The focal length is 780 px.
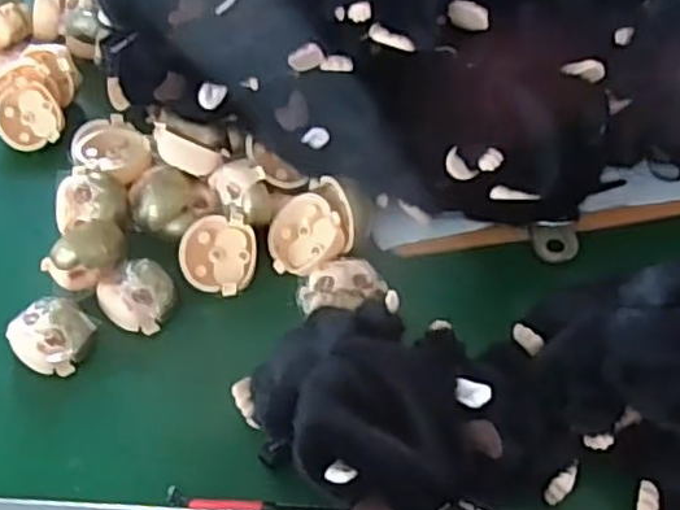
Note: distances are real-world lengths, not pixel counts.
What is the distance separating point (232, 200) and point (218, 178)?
18 mm

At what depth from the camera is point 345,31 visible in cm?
47.3

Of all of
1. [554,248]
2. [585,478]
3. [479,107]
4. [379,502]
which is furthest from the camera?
[554,248]

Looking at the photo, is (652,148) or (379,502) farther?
(652,148)

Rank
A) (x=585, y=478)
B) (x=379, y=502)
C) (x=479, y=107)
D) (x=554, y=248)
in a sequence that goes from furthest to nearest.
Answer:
(x=554, y=248) > (x=479, y=107) > (x=585, y=478) > (x=379, y=502)

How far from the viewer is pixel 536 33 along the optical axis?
1.555ft

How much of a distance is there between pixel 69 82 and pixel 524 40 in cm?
32.2

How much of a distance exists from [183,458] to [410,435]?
13.6cm

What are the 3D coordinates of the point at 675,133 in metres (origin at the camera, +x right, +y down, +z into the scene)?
(0.187, -0.068, 0.469)

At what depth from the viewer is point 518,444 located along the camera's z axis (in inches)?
16.11

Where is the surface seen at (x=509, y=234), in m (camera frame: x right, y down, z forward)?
(0.103, -0.012, 0.497)

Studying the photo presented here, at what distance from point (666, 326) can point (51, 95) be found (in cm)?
43.3

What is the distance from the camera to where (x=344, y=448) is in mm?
352

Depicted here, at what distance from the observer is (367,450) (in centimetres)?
35.0

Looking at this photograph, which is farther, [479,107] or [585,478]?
[479,107]

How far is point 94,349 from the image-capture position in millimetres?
457

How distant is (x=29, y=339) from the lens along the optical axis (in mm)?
435

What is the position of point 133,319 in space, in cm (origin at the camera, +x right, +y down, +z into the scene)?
(-12.4, 3.9, 45.7)

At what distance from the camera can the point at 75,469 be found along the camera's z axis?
0.413 m

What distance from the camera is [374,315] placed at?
1.274 ft

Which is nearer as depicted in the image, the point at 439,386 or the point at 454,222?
the point at 439,386

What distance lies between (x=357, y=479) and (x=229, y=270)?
177mm

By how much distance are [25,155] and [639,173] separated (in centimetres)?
42.2
